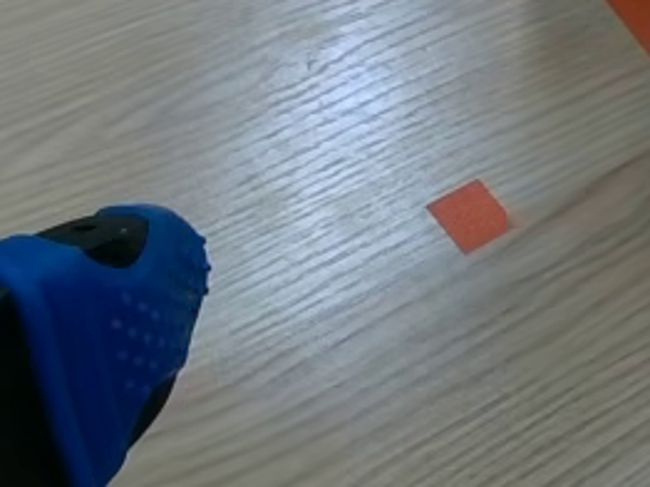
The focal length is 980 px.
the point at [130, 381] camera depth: 0.104 m
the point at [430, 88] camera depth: 0.317 m
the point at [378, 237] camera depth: 0.293 m
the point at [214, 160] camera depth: 0.304 m
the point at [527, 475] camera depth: 0.264 m
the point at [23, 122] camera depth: 0.308 m
